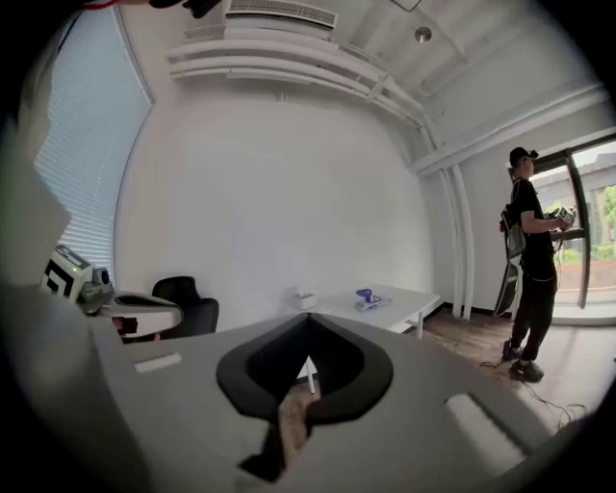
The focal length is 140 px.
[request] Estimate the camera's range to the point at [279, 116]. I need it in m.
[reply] 1.059 m.
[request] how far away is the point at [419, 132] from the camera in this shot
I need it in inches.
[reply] 58.3 in.
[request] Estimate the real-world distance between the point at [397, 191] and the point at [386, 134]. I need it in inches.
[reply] 34.3 in.
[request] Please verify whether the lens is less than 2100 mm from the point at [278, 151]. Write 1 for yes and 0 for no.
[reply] 1
